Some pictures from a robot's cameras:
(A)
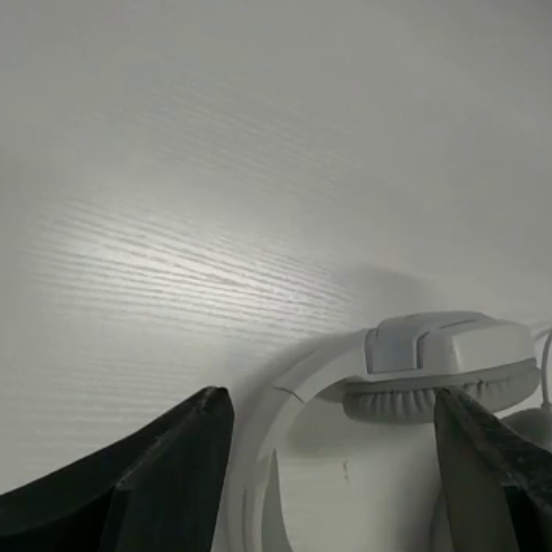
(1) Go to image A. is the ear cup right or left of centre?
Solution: right
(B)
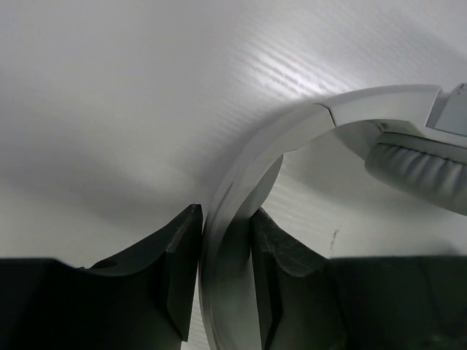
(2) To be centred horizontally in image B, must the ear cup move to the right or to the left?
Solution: left
